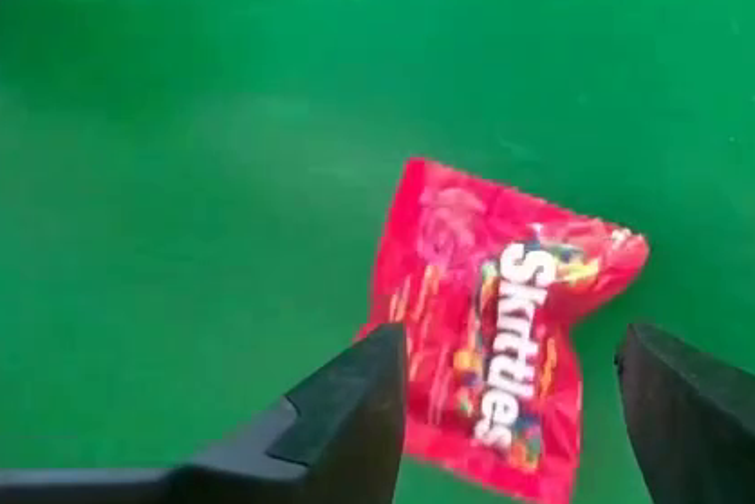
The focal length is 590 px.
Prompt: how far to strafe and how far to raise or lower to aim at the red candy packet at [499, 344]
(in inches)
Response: 0.1 inches to the left / 0.9 inches down

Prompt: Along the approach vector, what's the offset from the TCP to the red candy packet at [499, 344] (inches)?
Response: 1.5 inches

